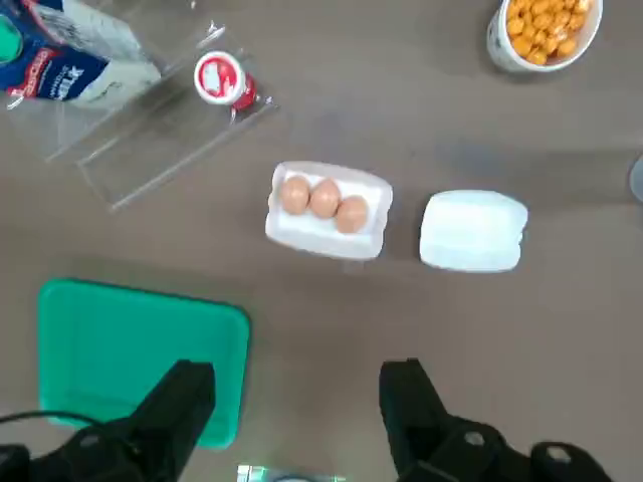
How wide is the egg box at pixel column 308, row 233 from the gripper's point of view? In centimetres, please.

17.6

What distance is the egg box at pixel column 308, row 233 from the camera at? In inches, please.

22.7

